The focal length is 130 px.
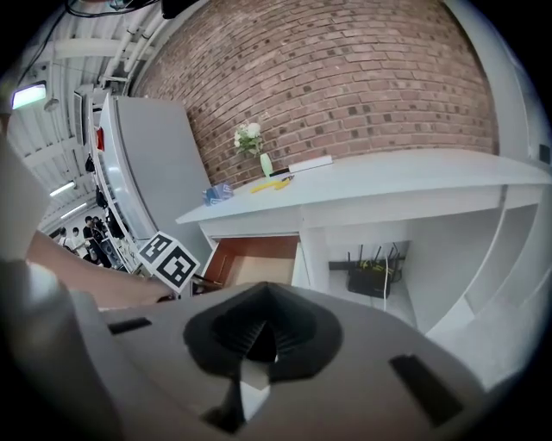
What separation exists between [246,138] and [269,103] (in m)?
0.241

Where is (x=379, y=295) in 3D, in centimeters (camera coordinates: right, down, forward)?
(58.0, 40.5, 52.9)

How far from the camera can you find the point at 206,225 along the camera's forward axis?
36.5cm

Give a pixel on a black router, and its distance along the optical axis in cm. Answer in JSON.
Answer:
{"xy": [371, 277], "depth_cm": 62.4}

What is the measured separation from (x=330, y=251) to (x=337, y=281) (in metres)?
0.196

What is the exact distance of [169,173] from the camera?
0.600m

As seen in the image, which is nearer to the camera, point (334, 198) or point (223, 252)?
point (334, 198)

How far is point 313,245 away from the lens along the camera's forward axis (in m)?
0.316

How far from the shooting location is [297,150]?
25.61 inches

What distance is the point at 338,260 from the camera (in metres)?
0.789

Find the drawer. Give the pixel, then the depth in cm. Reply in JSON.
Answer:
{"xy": [249, 259], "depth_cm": 44.3}

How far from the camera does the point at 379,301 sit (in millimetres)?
516

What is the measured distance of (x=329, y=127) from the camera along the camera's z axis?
545mm

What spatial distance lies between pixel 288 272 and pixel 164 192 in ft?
2.368

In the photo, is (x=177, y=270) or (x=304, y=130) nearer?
(x=177, y=270)

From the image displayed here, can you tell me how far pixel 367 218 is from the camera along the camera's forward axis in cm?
20.0

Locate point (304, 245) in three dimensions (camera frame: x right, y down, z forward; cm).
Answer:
(6.9, 5.4, 27.3)

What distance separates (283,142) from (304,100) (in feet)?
0.822

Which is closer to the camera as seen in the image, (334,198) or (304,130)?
(334,198)
